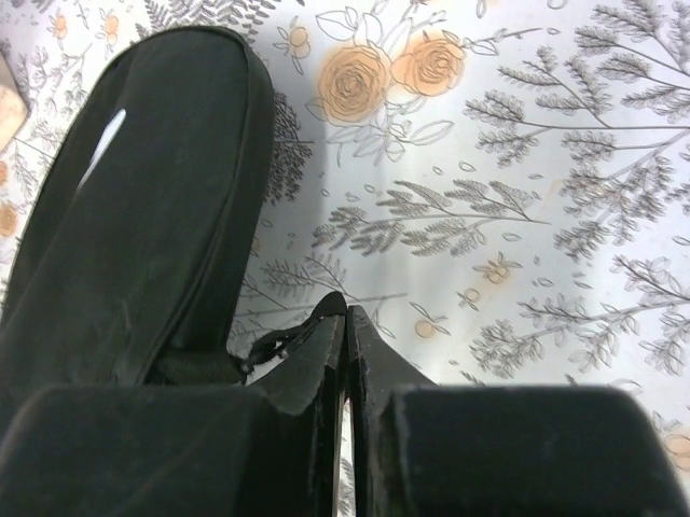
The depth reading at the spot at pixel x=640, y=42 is 16.1 cm.
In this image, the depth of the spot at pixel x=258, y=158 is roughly 16.3 cm.
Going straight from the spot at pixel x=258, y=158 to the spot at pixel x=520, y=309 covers 12.6 cm.
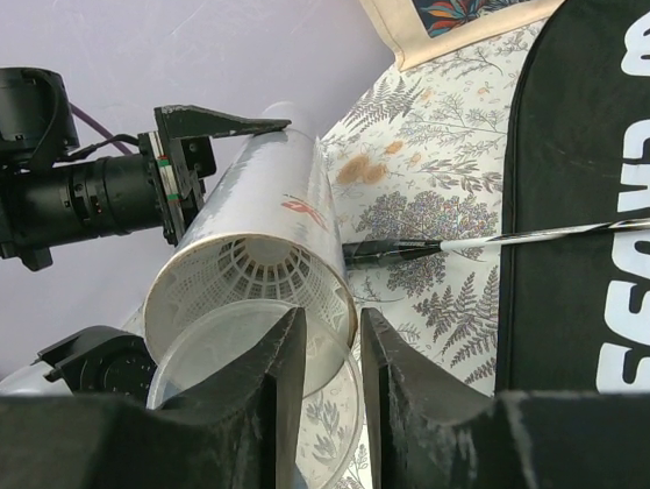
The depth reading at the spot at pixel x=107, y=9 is 52.3 cm.
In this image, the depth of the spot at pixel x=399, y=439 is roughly 6.8 cm.
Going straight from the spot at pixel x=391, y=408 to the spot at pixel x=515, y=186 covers 31.5 cm.
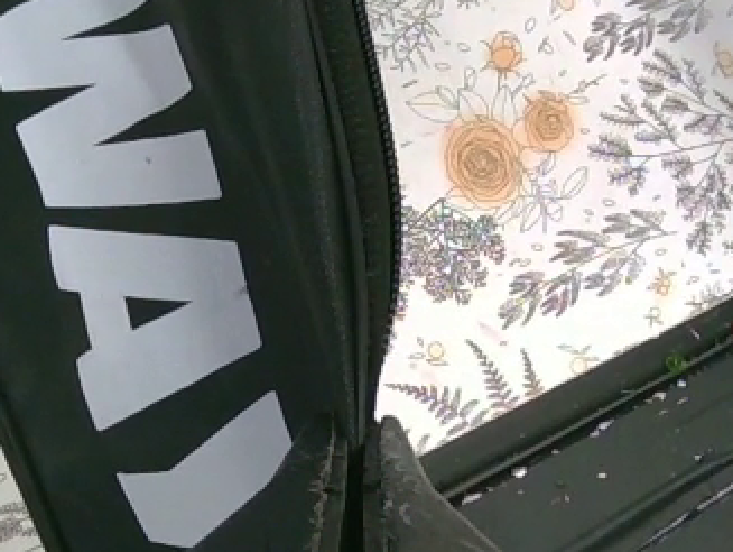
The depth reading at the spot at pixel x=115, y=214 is 26.1 cm.
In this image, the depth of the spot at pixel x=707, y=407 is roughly 42.6 cm.
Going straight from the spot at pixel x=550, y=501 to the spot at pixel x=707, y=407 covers 10.0 cm.
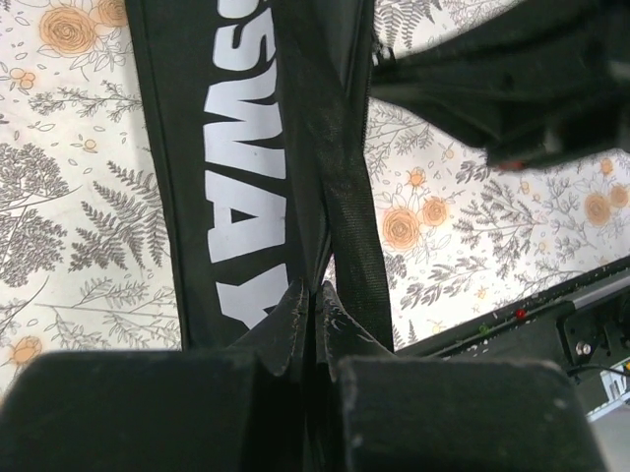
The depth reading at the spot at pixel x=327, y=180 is 14.5 cm.
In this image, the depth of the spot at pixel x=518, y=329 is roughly 39.8 cm.
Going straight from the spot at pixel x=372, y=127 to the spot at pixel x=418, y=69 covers 19.2 cm.
